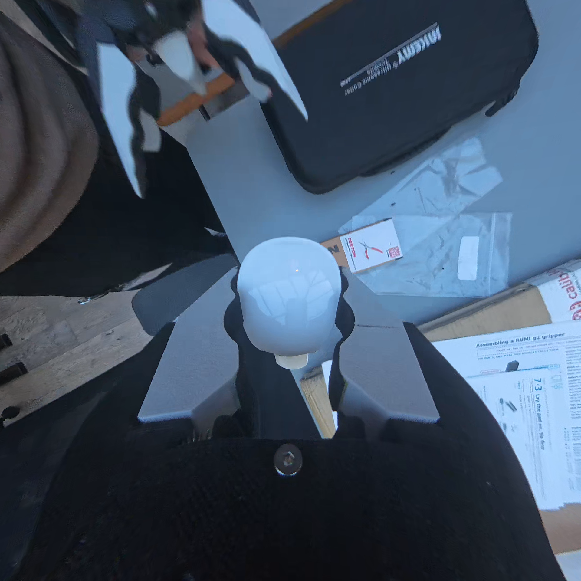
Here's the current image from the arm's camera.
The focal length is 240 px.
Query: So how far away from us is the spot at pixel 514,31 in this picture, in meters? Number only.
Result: 0.277
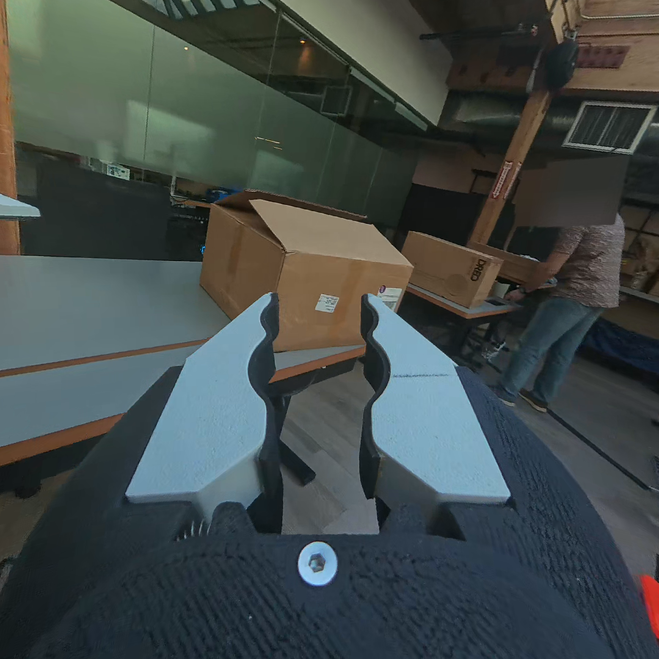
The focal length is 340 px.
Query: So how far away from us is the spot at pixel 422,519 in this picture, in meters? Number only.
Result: 0.062
